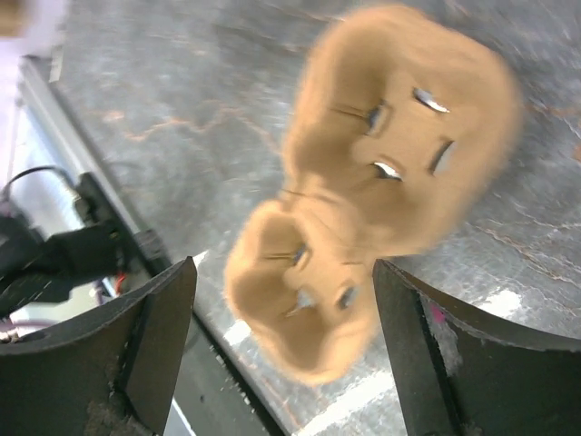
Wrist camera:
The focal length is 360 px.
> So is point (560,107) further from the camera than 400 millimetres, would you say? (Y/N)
N
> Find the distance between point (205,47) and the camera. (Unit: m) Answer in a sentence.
From the lens, point (205,47) is about 0.286 metres away.
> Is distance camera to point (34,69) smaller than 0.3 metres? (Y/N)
N
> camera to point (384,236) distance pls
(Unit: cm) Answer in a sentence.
The distance from the camera to point (384,236) is 18.4 centimetres.
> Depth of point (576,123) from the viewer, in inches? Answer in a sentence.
The range from the camera to point (576,123) is 6.3 inches.
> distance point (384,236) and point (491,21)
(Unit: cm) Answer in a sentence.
The actual distance between point (384,236) and point (491,21) is close to 11.7 centimetres.
